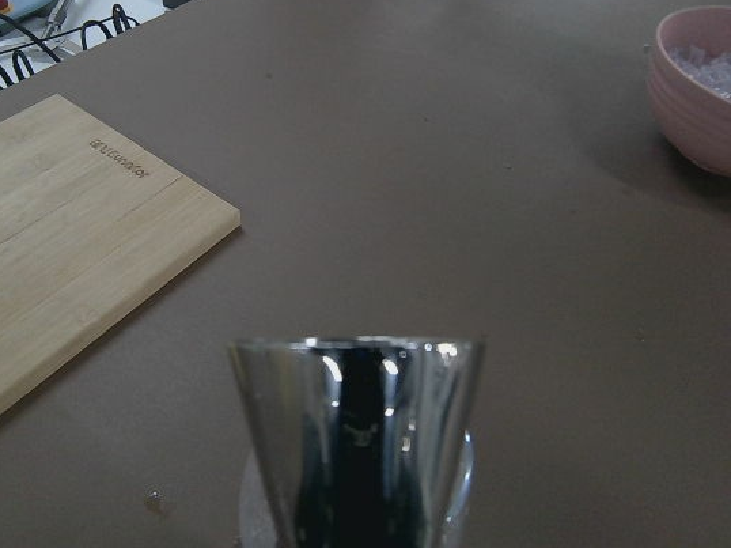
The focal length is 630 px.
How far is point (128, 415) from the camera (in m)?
0.396
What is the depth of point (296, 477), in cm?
12.9
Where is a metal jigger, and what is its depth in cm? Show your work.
Pixel: (358, 419)
Endpoints: (254, 442), (462, 442)
Apparent size = 462 − 254 = 208 px
Physical size ≈ 4.4 cm
Depth = focal length × physical size ÷ apparent size = 630 × 4.4 ÷ 208 = 13.3 cm
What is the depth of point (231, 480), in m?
0.370
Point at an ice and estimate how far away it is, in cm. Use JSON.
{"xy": [708, 71], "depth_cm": 57.4}
